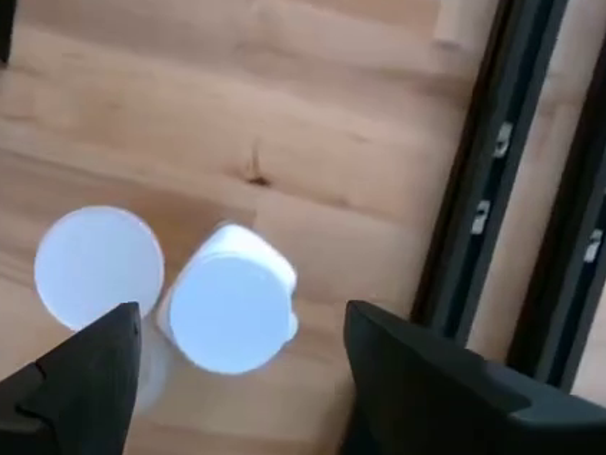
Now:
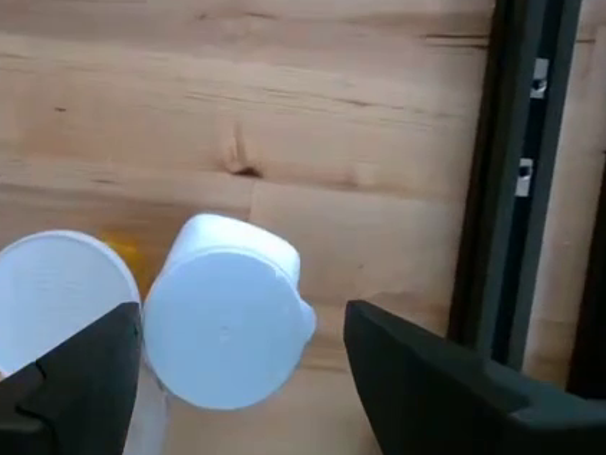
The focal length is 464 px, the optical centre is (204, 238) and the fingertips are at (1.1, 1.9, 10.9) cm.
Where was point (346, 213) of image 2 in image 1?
[336, 226]
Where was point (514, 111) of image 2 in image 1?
[480, 162]
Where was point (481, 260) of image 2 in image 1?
[437, 282]
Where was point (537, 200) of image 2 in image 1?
[488, 239]
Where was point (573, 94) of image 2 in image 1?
[529, 156]
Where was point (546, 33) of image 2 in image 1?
[513, 103]
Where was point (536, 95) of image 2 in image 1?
[498, 154]
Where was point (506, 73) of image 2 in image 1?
[478, 134]
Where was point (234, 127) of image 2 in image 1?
[253, 142]
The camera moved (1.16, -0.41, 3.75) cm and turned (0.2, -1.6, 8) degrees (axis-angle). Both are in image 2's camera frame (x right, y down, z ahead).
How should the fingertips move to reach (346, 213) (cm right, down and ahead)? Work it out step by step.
Same point in image 1: (336, 226)
Lens distortion: small
Corrected for the turn = (336, 226) rotated by (-0.2, 1.6, -8) degrees = (347, 208)
Parallax in y = 208 - 213 = -5 px, too small to triangulate
Depth: about 18.7 cm
Right of the camera = (x - centre x) * depth / focal length = (346 - 204) * 18.7 / 464 = 5.7 cm
Down from the camera = (y - centre y) * depth / focal length = (213 - 238) * 18.7 / 464 = -1.0 cm
Offset = (right, down, depth) - fingertips = (5.7, -1.0, 18.7) - (1.1, 1.9, 10.9) = (4.6, -2.9, 7.8) cm
Would closing now pinch that exact spot? no
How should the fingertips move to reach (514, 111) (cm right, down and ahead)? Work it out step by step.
Same point in image 1: (480, 162)
Lens distortion: small
Corrected for the turn = (480, 162) rotated by (-0.2, 1.6, -8) degrees = (484, 123)
Parallax in x = 484 - 514 = -30 px
Pixels from centre = 484 - 204 = 280 px
Depth = (focal length * move right - pixels from centre * move ahead) / parallax = (464 * 1.16 - 280 * 3.75) / (-30) = (538.24 - 1050) / (-30) = -511.76 / (-30) = 17.1 cm
Right of the camera: about 11.6 cm
Down from the camera: about -4.8 cm
Offset = (right, down, depth) - fingertips = (11.6, -4.8, 17.1) - (1.1, 1.9, 10.9) = (10.5, -6.7, 6.2) cm
Would closing now pinch that exact spot? no
